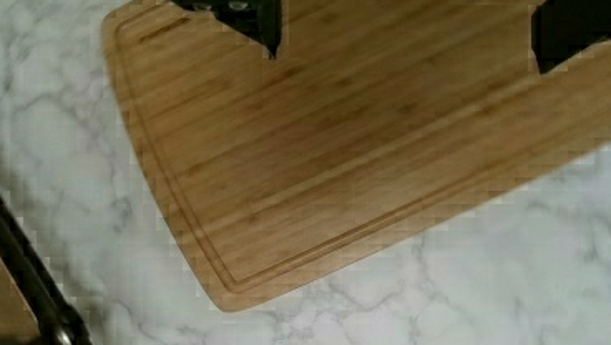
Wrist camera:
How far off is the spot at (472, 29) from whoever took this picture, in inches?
17.4 inches.
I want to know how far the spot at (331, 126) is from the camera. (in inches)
17.4 inches.
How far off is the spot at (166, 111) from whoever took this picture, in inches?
17.8 inches.
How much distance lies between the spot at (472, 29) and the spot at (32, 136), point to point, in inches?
16.1 inches.
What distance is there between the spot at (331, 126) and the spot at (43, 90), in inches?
10.7 inches.
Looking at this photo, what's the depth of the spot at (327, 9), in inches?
18.0 inches.
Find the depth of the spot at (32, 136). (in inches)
18.7 inches.
